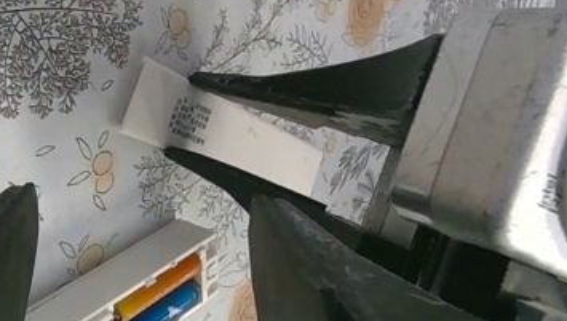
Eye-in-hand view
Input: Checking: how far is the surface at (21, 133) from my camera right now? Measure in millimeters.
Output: 207
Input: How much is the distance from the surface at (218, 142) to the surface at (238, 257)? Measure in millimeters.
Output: 67
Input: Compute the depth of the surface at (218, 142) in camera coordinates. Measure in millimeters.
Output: 297
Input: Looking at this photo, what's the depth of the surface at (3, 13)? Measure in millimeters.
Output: 190
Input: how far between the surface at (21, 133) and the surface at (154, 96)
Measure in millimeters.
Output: 61
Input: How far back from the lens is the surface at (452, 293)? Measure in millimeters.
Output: 186
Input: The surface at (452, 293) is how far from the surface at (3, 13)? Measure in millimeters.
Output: 146
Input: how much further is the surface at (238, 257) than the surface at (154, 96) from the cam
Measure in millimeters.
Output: 80
